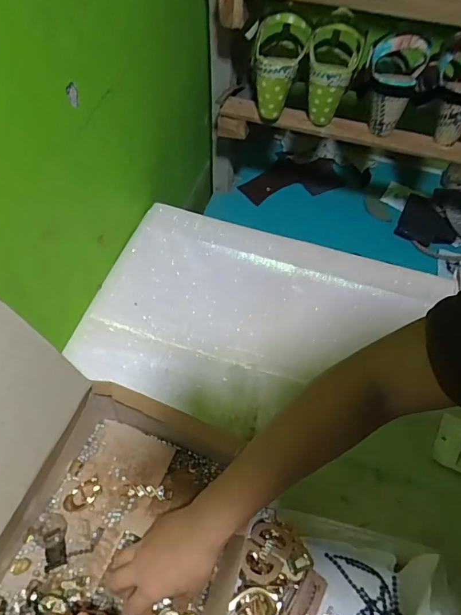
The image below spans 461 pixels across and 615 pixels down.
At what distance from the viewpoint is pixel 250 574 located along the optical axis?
0.39 metres

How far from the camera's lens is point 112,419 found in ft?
1.80

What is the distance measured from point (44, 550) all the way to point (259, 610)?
9.17 inches

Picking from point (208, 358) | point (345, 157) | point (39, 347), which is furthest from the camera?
point (345, 157)

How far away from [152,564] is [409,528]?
29.4cm

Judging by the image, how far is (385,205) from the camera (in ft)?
3.09

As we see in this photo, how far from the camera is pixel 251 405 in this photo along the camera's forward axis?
57.4 cm

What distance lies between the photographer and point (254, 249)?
2.300 feet

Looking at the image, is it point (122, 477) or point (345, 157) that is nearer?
point (122, 477)

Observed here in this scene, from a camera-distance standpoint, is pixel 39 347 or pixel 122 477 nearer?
pixel 39 347

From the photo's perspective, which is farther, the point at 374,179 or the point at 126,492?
the point at 374,179

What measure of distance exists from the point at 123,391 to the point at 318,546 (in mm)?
274

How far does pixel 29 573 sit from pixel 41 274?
1.112 feet

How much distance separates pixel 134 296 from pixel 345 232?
19.25 inches

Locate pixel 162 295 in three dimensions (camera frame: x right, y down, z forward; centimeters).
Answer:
(-10.1, -1.8, 65.9)

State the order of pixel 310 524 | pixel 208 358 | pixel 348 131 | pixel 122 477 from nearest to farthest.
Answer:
pixel 310 524 → pixel 122 477 → pixel 208 358 → pixel 348 131

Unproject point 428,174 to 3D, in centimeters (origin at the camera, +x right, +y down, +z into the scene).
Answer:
(45.8, -30.8, 103.1)

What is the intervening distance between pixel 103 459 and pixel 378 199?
756 mm

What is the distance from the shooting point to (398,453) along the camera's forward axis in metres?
0.55

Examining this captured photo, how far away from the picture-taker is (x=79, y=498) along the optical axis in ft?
1.63

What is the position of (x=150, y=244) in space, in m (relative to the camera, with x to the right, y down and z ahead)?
(-0.127, -0.100, 0.701)

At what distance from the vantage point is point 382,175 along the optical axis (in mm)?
1029

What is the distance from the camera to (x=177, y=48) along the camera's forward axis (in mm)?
818
